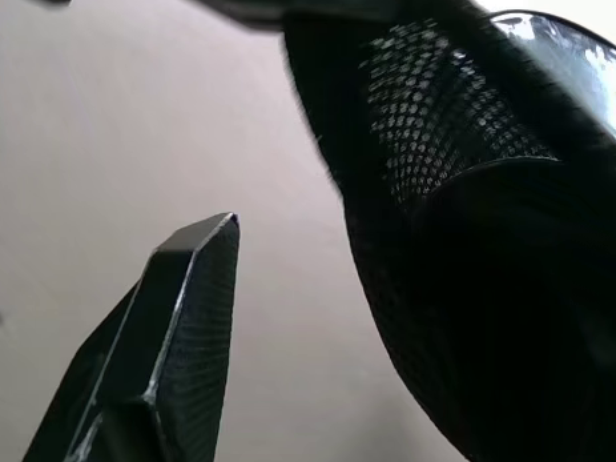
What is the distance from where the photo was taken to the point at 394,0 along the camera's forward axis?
103 millimetres

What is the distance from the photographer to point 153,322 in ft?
0.221

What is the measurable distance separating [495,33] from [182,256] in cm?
7.0

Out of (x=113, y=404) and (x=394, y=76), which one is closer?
(x=113, y=404)

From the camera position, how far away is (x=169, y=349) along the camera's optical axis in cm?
6.5

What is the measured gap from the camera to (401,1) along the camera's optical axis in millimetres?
103

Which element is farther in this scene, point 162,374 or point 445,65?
point 445,65

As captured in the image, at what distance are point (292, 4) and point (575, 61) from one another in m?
0.307

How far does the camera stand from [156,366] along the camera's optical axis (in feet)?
0.204

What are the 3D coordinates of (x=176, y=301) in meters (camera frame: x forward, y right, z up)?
(0.070, -0.017, -0.009)

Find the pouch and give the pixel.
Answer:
(490,227)

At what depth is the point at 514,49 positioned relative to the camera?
94 mm

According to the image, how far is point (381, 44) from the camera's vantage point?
10.8 centimetres

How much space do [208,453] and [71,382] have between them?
2.3 centimetres

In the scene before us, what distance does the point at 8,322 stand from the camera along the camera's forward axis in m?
0.194

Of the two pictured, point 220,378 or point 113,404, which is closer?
point 113,404

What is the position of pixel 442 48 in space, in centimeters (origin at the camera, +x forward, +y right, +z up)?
(10.4, 2.7, 3.7)
